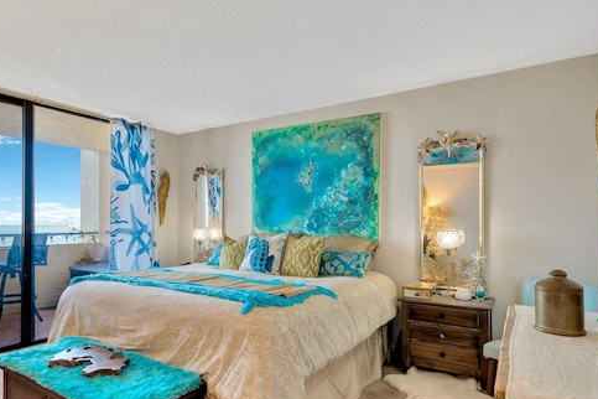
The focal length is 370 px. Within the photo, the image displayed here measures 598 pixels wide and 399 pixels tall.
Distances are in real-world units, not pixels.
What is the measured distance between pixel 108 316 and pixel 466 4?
290cm

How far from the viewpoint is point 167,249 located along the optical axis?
4.99m

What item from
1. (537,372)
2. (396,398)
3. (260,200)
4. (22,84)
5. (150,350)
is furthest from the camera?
(260,200)

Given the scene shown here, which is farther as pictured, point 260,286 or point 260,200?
point 260,200

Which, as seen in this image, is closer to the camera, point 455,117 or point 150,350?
point 150,350

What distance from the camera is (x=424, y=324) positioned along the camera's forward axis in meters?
2.98

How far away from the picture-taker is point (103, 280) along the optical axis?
2.69 m

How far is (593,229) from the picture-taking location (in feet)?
9.30

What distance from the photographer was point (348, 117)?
12.6ft

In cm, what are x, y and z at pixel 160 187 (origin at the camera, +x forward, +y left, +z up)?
(489, 188, 15)

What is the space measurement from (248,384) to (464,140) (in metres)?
2.67

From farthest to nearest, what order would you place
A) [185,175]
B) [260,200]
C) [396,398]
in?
[185,175] → [260,200] → [396,398]

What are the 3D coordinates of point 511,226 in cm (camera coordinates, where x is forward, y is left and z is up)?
(309, -172, -23)

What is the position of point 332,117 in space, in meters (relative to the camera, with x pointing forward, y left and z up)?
(3.95, -0.34, 0.85)

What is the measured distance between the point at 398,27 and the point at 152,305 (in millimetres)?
2329

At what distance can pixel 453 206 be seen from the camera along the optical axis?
3.28 m

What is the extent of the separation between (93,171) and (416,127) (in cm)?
364

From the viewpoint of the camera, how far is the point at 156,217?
4802 mm

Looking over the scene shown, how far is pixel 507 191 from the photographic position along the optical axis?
313 centimetres

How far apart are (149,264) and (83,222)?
0.90m

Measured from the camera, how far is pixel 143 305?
7.31ft

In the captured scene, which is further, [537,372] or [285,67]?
[285,67]

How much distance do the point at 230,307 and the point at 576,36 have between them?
2.84m
